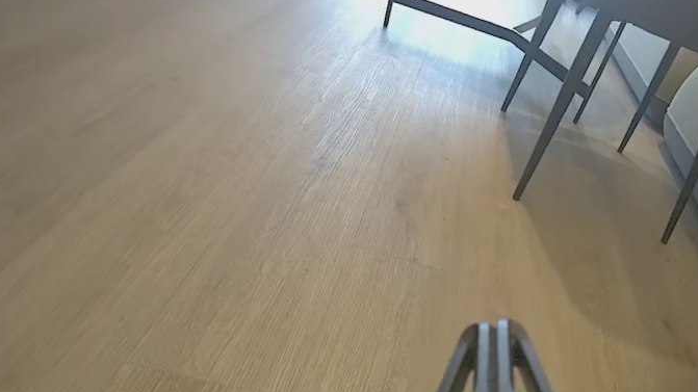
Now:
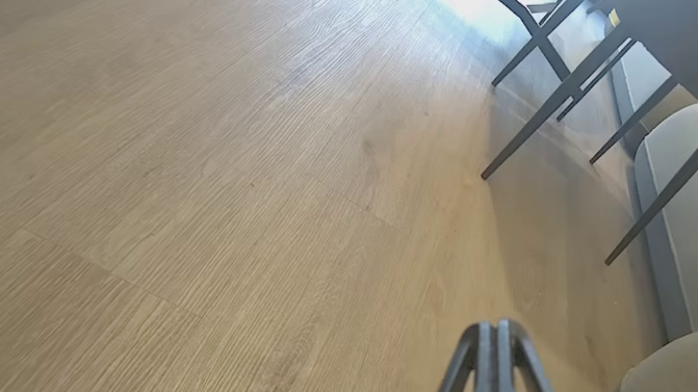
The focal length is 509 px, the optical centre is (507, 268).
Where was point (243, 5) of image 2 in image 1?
[261, 118]
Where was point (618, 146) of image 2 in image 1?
[642, 126]
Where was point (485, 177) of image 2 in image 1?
[517, 198]
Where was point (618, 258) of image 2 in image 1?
[673, 233]
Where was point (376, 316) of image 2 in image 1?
[448, 356]
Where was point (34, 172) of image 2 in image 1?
[124, 313]
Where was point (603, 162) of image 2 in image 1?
[632, 147]
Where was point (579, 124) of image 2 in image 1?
[598, 118]
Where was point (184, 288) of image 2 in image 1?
[271, 377]
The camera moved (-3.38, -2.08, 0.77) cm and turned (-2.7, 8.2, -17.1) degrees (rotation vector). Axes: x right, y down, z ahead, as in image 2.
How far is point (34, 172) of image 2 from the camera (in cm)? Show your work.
In image 1: (124, 313)
Lens distortion: too large to triangulate
Depth ≈ 53.5 cm
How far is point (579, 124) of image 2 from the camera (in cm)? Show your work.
In image 1: (598, 118)
Lens distortion: small
Corrected for the turn = (598, 118) rotated by (2.7, -8.2, 17.1) degrees = (569, 118)
Shift in x = 569 − 579 = -10 px
Pixels from centre = 569 − 507 = 62 px
Depth = (focal length × move right − pixels from centre × move ahead) / shift = (509 × (-3.38) − 62 × 0.77) / (-10) = (-1720.42 − 47.74) / (-10) = -1768.16 / (-10) = 176.8 cm
